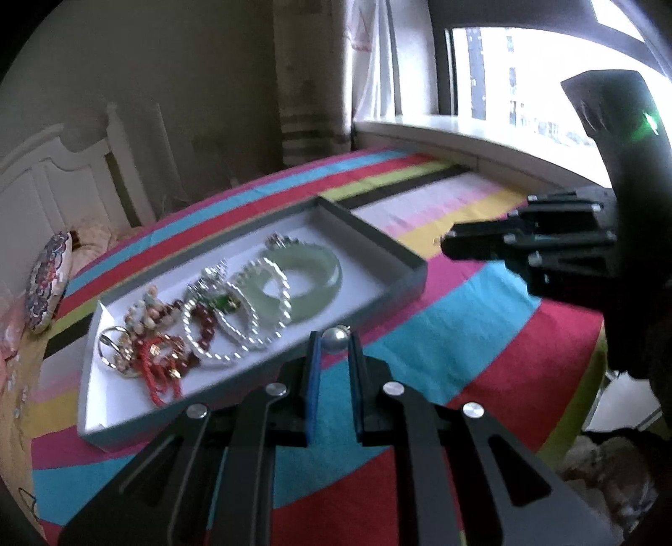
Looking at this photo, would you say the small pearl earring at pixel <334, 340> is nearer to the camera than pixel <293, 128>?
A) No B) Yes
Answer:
B
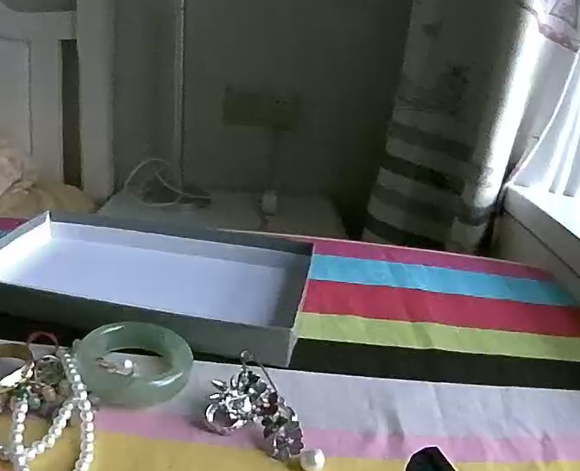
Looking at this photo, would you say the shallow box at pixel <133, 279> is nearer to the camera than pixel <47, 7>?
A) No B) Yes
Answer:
B
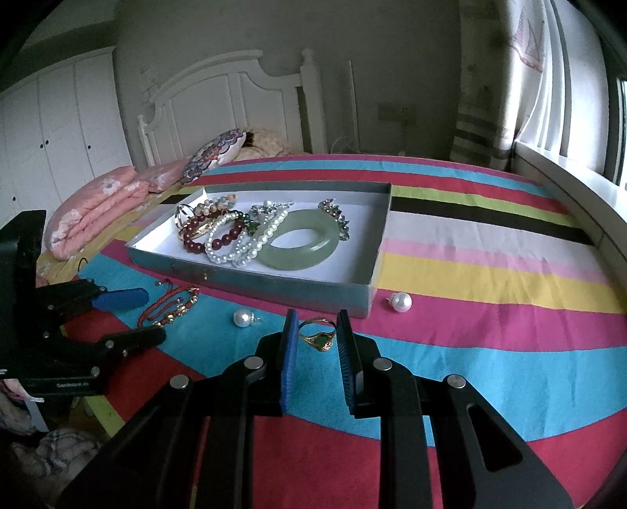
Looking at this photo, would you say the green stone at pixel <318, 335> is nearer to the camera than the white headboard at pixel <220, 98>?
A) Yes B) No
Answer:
A
